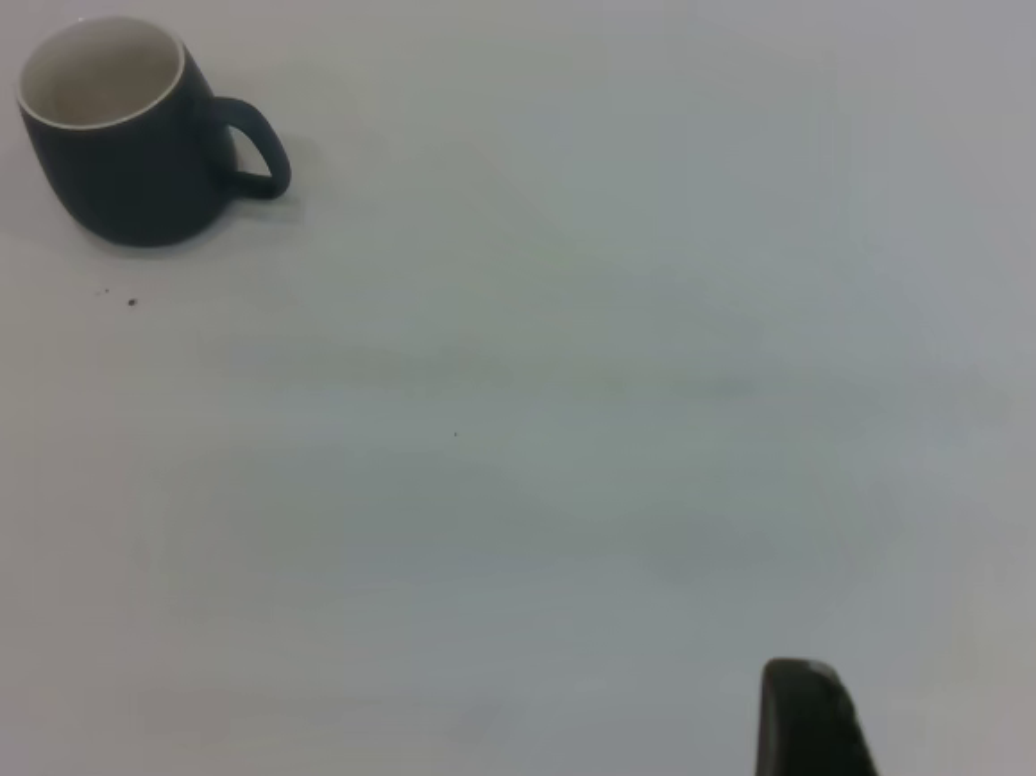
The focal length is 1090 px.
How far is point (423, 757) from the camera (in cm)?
46.3
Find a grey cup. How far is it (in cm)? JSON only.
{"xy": [126, 170], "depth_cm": 52.8}
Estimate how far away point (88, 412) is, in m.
0.541
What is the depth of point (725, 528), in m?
0.510
